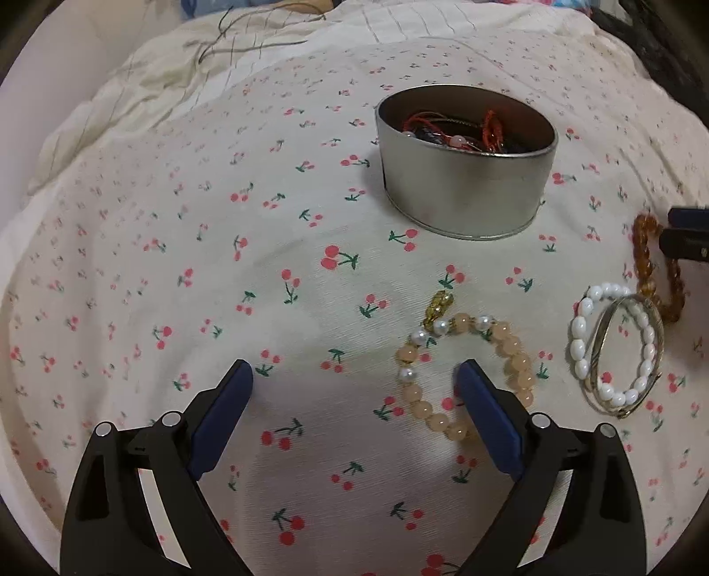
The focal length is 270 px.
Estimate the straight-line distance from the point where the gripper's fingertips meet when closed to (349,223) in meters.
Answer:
0.070

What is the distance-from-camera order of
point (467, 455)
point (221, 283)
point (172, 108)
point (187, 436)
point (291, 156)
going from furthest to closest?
1. point (172, 108)
2. point (291, 156)
3. point (221, 283)
4. point (467, 455)
5. point (187, 436)

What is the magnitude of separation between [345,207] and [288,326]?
0.071m

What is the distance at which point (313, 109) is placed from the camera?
20.1cm

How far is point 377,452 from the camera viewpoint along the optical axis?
0.308ft

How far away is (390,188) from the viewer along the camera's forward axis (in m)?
0.142

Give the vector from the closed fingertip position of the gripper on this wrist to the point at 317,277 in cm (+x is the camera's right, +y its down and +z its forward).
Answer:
(-1.7, -4.1, 0.1)

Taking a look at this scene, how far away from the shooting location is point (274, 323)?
0.422 feet

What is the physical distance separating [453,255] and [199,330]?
0.139 metres

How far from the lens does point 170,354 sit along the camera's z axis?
0.130 m

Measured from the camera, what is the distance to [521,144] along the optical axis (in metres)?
0.127

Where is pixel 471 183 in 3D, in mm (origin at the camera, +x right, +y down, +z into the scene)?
(50, -44, 101)

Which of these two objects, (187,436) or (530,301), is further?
(530,301)

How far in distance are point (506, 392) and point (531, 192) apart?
90mm

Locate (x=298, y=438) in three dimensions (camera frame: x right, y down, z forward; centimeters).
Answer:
(-2.3, 6.3, 10.2)

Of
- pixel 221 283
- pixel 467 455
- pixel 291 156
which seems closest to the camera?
pixel 467 455

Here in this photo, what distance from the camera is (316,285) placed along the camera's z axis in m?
0.131

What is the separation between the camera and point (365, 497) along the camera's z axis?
0.084 m

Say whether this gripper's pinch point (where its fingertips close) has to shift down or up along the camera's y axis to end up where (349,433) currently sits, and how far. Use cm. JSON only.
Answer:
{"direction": "down", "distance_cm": 2.4}

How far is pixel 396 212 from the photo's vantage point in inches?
5.46

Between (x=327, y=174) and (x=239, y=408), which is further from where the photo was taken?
(x=327, y=174)

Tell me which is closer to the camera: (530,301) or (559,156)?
(530,301)

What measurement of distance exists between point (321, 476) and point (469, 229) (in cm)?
12.9

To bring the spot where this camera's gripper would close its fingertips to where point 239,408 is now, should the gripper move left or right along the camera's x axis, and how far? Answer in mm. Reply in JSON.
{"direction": "left", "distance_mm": 45}

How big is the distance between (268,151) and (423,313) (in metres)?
0.158

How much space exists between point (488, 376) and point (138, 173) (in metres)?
0.434

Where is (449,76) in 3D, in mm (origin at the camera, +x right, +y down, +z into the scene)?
(105, -230, 216)
